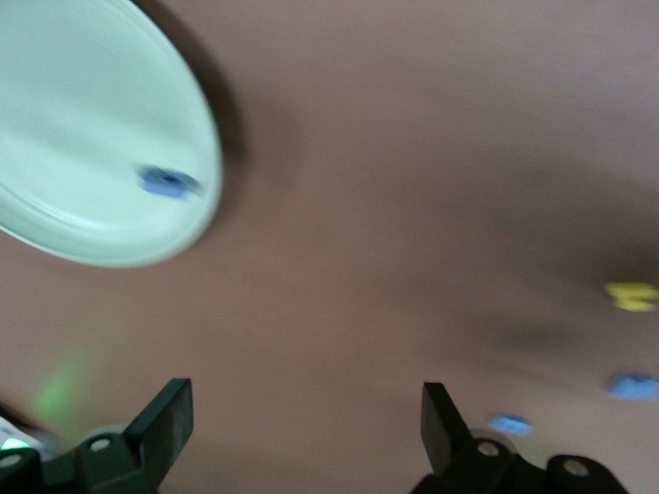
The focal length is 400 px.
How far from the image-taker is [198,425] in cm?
49.3

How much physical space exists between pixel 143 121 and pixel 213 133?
2.32 inches

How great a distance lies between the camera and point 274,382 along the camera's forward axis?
42.9cm

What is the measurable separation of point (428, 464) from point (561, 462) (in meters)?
0.488

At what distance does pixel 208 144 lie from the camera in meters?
0.252

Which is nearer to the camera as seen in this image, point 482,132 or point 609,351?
point 482,132

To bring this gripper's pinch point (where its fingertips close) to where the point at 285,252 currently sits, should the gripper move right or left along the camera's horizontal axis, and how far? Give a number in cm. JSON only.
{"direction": "left", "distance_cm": 2.7}

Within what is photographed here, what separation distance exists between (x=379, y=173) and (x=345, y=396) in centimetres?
27.0

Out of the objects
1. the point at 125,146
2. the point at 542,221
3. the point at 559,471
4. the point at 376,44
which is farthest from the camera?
the point at 542,221

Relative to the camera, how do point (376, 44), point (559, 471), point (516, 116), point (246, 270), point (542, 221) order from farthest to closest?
point (246, 270) → point (542, 221) → point (516, 116) → point (376, 44) → point (559, 471)

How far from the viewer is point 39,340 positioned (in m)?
0.406

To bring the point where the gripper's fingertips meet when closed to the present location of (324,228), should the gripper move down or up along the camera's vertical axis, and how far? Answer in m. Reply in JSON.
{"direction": "up", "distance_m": 0.079}

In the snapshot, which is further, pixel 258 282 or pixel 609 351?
pixel 609 351

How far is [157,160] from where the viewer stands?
0.273 m

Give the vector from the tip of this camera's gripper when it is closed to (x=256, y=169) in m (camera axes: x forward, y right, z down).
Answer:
(0.114, -0.043, -0.120)

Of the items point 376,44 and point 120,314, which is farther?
point 120,314

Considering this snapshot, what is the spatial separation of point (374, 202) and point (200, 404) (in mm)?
334

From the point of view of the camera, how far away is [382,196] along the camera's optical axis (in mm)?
286

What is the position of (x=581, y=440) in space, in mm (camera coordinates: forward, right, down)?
(473, 298, 227)

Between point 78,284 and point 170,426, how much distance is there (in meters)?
0.285

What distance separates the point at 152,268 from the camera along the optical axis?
33.9cm

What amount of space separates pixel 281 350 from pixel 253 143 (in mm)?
214

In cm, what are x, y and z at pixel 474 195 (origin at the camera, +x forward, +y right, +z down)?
(28.2, 10.0, -4.0)

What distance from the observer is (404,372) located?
0.408 metres

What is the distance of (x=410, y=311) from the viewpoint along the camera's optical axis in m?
0.356

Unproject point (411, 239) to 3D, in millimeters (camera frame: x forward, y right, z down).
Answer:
(308, 61, -9)

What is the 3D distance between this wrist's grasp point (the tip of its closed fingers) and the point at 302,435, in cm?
37.0
